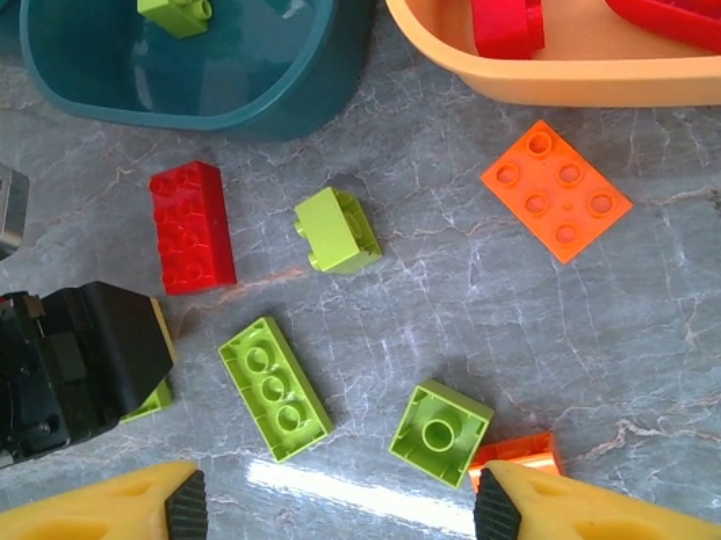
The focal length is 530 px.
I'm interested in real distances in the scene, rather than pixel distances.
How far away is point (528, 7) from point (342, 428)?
0.635 feet

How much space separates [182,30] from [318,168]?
0.11 m

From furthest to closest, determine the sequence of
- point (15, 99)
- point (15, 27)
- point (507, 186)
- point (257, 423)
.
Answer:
1. point (15, 99)
2. point (15, 27)
3. point (257, 423)
4. point (507, 186)

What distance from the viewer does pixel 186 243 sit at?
261 millimetres

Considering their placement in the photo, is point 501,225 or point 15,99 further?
point 15,99

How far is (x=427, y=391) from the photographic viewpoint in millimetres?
214

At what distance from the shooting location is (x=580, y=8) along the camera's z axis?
8.59 inches

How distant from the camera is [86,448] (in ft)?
1.01

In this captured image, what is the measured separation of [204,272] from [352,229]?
0.08 meters

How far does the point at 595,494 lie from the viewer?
0.251 feet

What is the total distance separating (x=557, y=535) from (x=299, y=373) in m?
0.19

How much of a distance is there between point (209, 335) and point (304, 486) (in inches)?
3.62

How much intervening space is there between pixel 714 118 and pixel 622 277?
67 millimetres

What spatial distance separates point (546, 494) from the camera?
7.7cm

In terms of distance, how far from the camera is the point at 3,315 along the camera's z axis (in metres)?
0.20

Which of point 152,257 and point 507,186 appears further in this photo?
point 152,257

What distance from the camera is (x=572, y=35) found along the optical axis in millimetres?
219

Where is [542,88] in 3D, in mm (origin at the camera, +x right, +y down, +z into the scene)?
(59, -59, 178)

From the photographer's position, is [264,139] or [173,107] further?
[173,107]

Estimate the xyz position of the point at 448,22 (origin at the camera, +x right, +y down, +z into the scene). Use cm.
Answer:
(3.7, -10.5, 22.9)

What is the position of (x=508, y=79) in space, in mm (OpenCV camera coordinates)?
(45, -59, 167)

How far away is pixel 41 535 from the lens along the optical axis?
0.07 m

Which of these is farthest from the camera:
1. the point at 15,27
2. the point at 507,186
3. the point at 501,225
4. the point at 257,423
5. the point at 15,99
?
the point at 15,99
